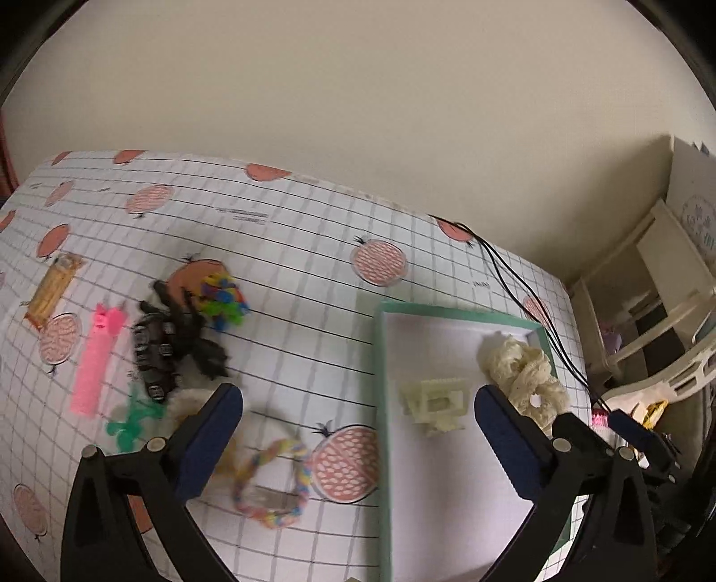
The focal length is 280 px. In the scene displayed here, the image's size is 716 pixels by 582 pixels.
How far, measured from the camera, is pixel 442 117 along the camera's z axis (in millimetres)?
296

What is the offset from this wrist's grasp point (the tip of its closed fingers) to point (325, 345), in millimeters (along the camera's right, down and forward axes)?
(-28, -1, 111)

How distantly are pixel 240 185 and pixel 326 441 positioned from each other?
0.322m

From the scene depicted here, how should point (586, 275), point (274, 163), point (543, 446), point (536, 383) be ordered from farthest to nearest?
point (586, 275) > point (274, 163) > point (536, 383) > point (543, 446)

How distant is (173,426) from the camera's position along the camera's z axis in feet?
0.468

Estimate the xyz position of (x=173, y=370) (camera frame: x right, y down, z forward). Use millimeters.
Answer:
(-141, 48, 174)

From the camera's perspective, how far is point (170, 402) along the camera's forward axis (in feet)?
0.483

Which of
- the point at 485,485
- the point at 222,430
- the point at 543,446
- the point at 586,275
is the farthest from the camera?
the point at 586,275

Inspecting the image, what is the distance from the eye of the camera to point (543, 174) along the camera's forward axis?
325 mm

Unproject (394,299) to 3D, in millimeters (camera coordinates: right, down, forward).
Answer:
(39, -9, 289)

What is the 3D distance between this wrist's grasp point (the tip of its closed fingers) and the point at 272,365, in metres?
0.114

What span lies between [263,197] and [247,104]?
16.3cm

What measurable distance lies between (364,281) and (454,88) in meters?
0.287

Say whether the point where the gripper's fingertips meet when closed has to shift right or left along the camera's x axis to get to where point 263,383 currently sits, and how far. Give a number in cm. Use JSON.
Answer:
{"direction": "left", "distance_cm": 7.6}

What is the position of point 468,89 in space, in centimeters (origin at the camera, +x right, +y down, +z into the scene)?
(14.6, -28.6, 25.3)

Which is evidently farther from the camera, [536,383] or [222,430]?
[536,383]

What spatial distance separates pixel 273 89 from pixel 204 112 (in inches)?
4.82

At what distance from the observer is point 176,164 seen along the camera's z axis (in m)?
0.310

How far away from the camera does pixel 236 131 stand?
32.6 centimetres

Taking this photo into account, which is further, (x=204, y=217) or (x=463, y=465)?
(x=204, y=217)

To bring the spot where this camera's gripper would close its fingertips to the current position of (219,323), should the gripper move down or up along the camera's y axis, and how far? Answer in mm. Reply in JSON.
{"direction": "up", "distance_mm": 21}

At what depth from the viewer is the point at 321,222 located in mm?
318

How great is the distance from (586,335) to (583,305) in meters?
0.069

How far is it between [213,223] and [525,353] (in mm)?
385

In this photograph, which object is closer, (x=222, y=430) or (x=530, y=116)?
(x=222, y=430)

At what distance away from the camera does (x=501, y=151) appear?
1.037 ft

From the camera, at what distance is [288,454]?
187 millimetres
